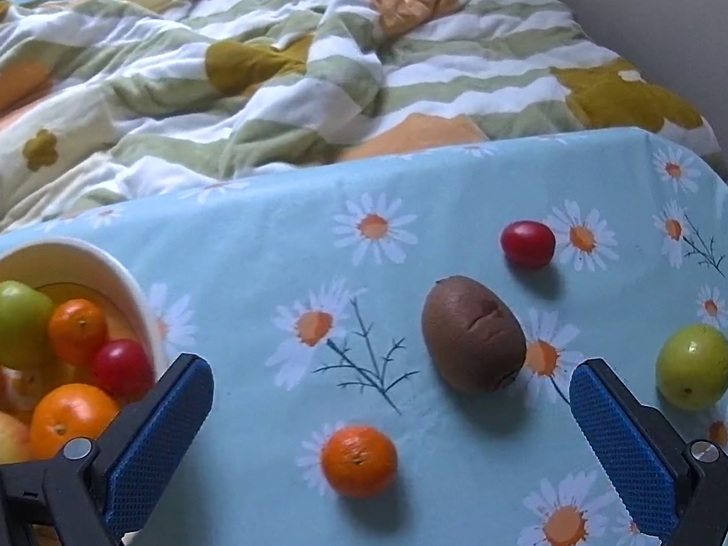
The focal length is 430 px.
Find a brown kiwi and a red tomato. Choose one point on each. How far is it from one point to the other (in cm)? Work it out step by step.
Brown kiwi: at (473, 334), depth ~ 20.1 cm
Red tomato: at (528, 244), depth ~ 25.0 cm
Difference across the image ~ 6.1 cm
Depth difference = 25.0 - 20.1 = 4.9 cm
Total distance = sqrt(difference across the image**2 + depth difference**2) = sqrt(6.1**2 + 4.9**2) = 7.8 cm
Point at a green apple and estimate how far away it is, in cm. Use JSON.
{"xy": [693, 366], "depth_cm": 19.0}
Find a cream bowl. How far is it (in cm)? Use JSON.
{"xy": [128, 285], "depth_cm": 19.2}
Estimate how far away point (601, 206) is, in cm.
30.0
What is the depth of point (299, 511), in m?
0.176
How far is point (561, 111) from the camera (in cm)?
54.3
